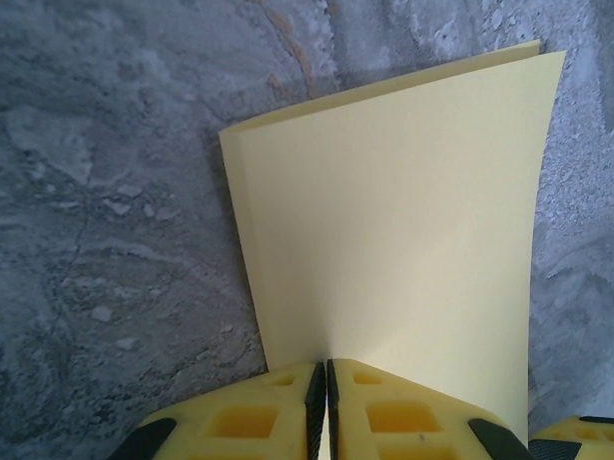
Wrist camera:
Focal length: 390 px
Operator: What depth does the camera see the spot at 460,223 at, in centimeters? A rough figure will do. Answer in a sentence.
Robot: Looking through the camera, the spot at 460,223 is about 10 cm away.
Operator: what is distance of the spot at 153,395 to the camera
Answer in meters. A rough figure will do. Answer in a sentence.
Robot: The spot at 153,395 lies at roughly 0.07 m from the camera.
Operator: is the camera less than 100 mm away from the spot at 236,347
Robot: Yes.
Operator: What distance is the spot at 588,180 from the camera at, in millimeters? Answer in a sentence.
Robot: The depth of the spot at 588,180 is 141 mm.
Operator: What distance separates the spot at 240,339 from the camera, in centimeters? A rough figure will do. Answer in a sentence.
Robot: Measured from the camera, the spot at 240,339 is 8 cm away.
